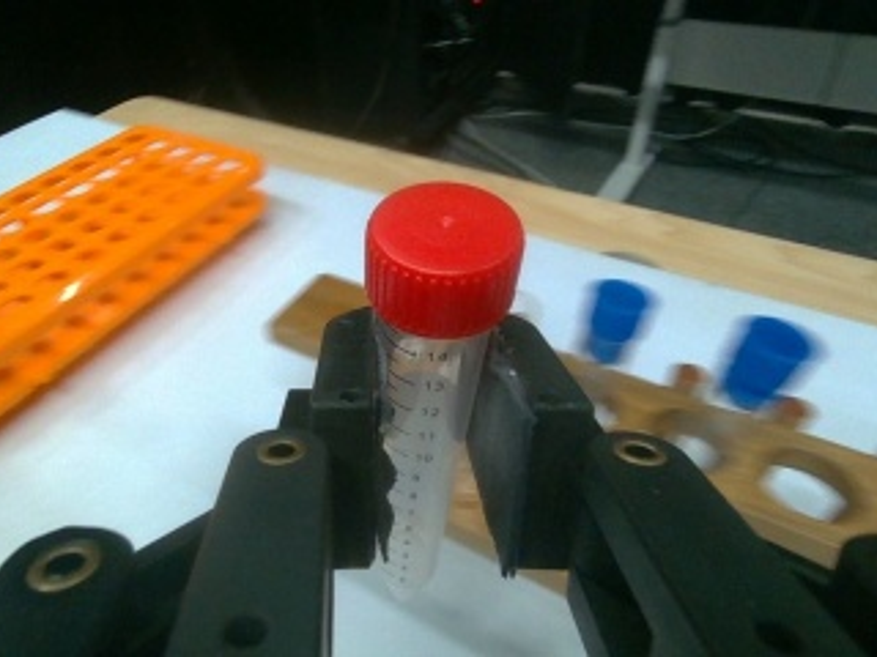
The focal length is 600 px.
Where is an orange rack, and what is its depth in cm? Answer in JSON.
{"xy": [17, 283], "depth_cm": 30.0}
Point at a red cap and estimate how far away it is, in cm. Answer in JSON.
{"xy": [445, 234], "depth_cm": 6.5}
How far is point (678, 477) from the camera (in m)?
0.065
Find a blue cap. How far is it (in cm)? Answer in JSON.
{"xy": [771, 351], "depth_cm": 13.2}
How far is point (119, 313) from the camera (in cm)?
32.5
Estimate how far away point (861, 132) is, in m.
1.695
